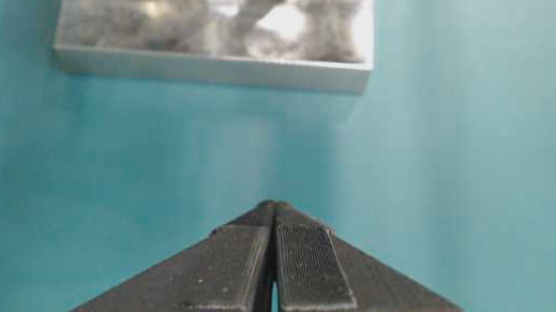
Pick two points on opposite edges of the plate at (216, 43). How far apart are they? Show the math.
Actual span ≈ 14.9 cm
Edges: (60, 16), (373, 16)
Span in pixels = 373 - 60 = 313 px
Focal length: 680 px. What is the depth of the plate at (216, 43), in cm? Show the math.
Distance = focal length * actual span / span in pixels = 680 * 14.9 / 313 = 32.4 cm
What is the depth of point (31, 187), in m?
0.309
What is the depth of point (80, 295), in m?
0.292
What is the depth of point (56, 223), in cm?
30.3
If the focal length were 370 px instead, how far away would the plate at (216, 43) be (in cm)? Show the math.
Distance = focal length * actual span / span in pixels = 370 * 14.9 / 313 = 17.6 cm
